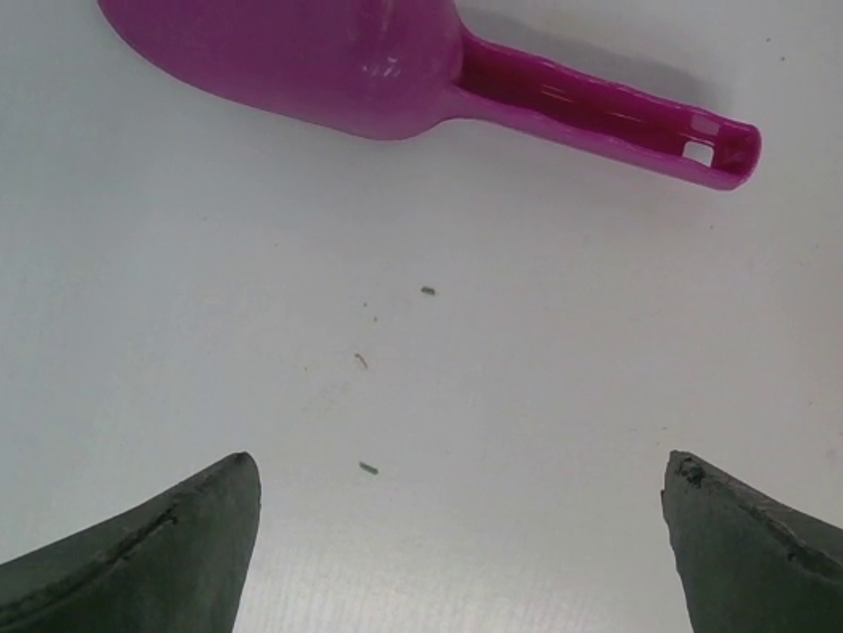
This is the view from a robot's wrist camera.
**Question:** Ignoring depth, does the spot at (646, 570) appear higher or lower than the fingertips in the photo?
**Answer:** The spot at (646, 570) is lower in the photo.

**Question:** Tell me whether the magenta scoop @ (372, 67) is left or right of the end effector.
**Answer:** Should be left.

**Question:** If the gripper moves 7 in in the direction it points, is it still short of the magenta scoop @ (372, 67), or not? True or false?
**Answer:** false

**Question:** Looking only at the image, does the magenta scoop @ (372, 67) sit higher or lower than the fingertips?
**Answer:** In the image, the magenta scoop @ (372, 67) appears higher than the fingertips.

